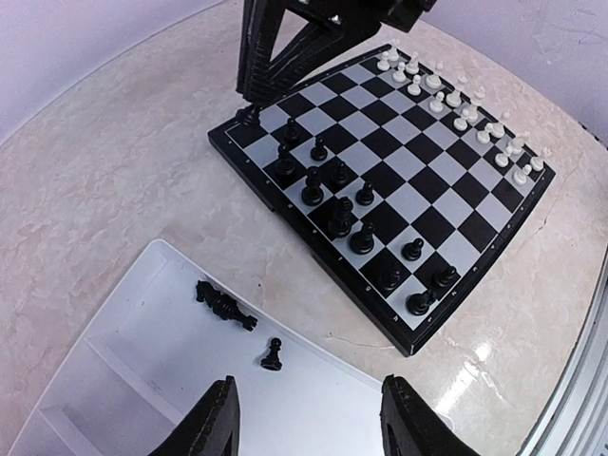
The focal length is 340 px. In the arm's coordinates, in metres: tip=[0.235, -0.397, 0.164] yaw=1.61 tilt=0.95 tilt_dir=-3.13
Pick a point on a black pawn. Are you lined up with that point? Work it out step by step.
Black pawn: at (271, 363)
Spot straight below the gripper: (301, 395)
Gap right in the image ~ -0.022 m
Gap up in the image ~ 0.024 m
Image right, in the arm's axes = (cos(yaw), sin(yaw)) = (cos(1.61), sin(1.61)) = (-0.039, 0.999)
Image up, in the arm's axes = (-sin(yaw), cos(yaw)) = (-0.999, -0.039)
Move = gap right * image right + gap up * image up = -0.022 * (-0.039, 0.999) + 0.024 * (-0.999, -0.039) = (-0.023, -0.023) m
Goal = tip + move = (0.235, -0.397) + (-0.023, -0.023) = (0.212, -0.420) m
Length of the move = sqrt((-0.023)**2 + (-0.023)**2) = 0.033 m
Lined up (within 0.02 m)? 0.033 >= 0.02, so no
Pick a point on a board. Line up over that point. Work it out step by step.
Board: at (442, 192)
Spot straight below the gripper: (301, 395)
Gap right in the image ~ 0.133 m
Gap up in the image ~ 0.169 m
Image right, in the arm's axes = (cos(yaw), sin(yaw)) = (cos(1.61), sin(1.61)) = (-0.039, 0.999)
Image up, in the arm's axes = (-sin(yaw), cos(yaw)) = (-0.999, -0.039)
Move = gap right * image right + gap up * image up = 0.133 * (-0.039, 0.999) + 0.169 * (-0.999, -0.039) = (-0.174, 0.126) m
Goal = tip + move = (0.235, -0.397) + (-0.174, 0.126) = (0.061, -0.271) m
Length of the move = sqrt((-0.174)**2 + 0.126**2) = 0.215 m
Lined up before the move (within 0.02 m)? 0.215 >= 0.02, so no
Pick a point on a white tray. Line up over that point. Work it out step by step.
White tray: at (155, 347)
Spot straight below the gripper: (301, 395)
Gap right in the image ~ -0.118 m
Gap up in the image ~ 0.034 m
Image right, in the arm's axes = (cos(yaw), sin(yaw)) = (cos(1.61), sin(1.61)) = (-0.039, 0.999)
Image up, in the arm's axes = (-sin(yaw), cos(yaw)) = (-0.999, -0.039)
Move = gap right * image right + gap up * image up = -0.118 * (-0.039, 0.999) + 0.034 * (-0.999, -0.039) = (-0.029, -0.119) m
Goal = tip + move = (0.235, -0.397) + (-0.029, -0.119) = (0.206, -0.516) m
Length of the move = sqrt((-0.029)**2 + (-0.119)**2) = 0.122 m
Lined up before the move (within 0.02 m)? 0.122 >= 0.02, so no
